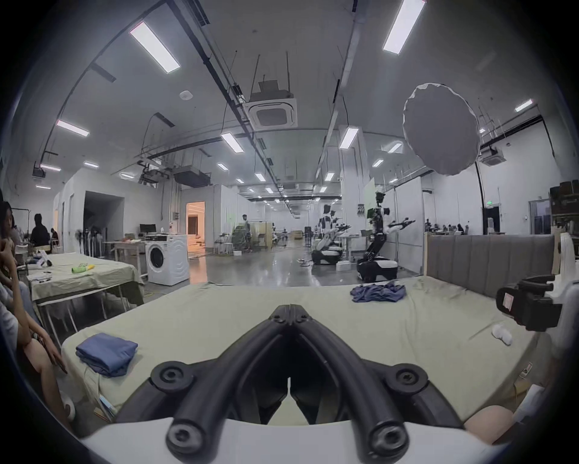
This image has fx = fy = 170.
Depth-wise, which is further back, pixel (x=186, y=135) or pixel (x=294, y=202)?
pixel (x=294, y=202)
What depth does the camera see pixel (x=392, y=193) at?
about 348 cm
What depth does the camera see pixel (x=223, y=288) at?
about 113 cm
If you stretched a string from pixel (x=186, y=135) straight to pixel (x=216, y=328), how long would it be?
about 818 cm
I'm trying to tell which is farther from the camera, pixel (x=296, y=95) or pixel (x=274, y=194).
pixel (x=274, y=194)
